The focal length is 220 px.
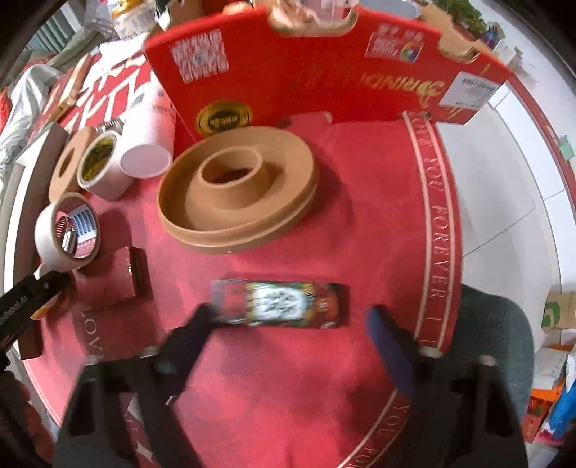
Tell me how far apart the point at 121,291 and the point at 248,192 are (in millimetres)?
105

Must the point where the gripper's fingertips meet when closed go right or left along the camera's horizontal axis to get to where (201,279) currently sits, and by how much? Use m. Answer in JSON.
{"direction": "left", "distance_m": 0.053}

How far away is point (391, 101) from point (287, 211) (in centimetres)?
11.3

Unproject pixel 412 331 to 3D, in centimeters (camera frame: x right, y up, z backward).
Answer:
(7.5, -5.2, -11.4)

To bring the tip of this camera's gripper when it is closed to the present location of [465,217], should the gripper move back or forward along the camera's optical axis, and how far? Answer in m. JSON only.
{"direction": "forward", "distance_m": 0.496}

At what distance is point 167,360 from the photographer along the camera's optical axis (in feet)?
0.216

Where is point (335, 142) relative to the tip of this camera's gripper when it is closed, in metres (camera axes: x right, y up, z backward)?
(0.029, 0.106, -0.007)

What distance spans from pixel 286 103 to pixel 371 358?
0.157 metres

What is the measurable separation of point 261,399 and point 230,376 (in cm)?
2.3

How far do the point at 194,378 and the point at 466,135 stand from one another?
3.976 feet

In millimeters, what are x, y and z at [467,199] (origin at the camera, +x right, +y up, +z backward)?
(678, 178, -638)

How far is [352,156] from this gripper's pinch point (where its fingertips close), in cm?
10.4

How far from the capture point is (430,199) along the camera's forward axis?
129 millimetres

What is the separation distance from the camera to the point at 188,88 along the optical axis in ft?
0.259

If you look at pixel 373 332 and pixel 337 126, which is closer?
pixel 373 332

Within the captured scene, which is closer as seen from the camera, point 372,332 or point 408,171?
point 372,332

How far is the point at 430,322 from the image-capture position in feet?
0.377

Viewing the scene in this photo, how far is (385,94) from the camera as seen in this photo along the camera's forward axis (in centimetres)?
11.0

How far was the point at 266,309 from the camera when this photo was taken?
0.106m

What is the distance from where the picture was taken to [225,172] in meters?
0.117

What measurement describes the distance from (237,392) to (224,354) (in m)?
0.026

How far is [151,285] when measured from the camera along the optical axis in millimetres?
120

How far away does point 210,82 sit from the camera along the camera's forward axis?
0.080 metres

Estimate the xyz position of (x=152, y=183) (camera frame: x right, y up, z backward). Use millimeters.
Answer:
(-98, 45, -132)
